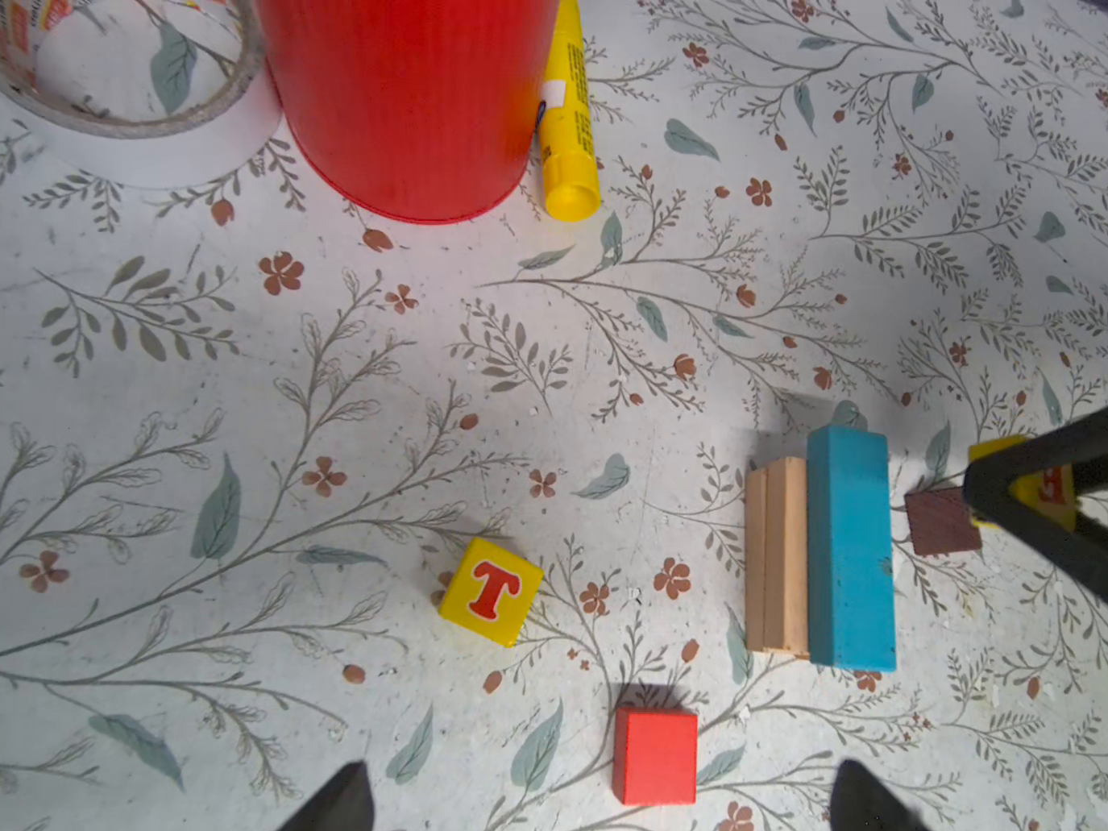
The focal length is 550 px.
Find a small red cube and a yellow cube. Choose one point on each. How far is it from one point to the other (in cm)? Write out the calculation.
Small red cube: at (650, 777), depth ≈ 20.4 cm
Yellow cube: at (495, 586), depth ≈ 19.7 cm
Offset in the image plane ≈ 8.9 cm
Depth offset = 20.4 - 19.7 = 0.7 cm
Distance = sqrt(offset in the image plane^2 + depth offset^2) = sqrt(8.9^2 + 0.7^2) = 8.9 cm
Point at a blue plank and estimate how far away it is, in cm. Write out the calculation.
Location: (849, 454)
Edges: (809, 550), (891, 548)
Size in pixels = sqrt((891 - 809)^2 + (550 - 548)^2) = 82 px
Actual size ≈ 3.3 cm
Depth = focal length * actual size / size in pixels = 550 * 3.3 / 82 = 22.1 cm
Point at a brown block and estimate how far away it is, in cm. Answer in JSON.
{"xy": [946, 532], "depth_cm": 27.0}
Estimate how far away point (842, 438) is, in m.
0.223
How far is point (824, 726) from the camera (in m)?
0.244
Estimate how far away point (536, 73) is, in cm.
20.2
